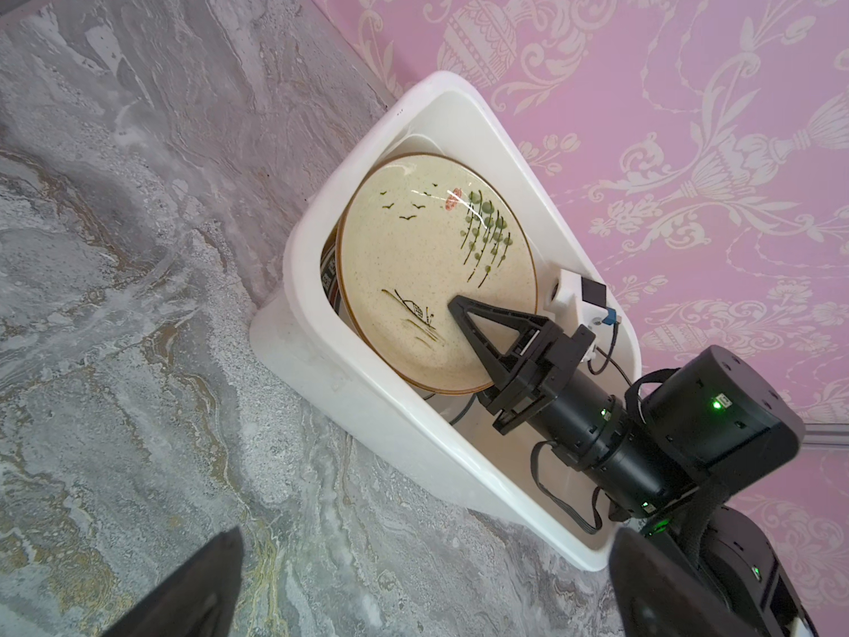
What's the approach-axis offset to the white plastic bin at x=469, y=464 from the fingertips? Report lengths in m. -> It's 0.105 m.
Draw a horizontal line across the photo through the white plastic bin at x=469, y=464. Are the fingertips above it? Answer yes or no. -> No.
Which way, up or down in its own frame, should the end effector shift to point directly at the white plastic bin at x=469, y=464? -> Move down.
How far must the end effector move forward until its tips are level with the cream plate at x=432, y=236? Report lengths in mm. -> 259 mm in the pointing direction.
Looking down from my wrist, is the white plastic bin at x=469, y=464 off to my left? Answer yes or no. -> no
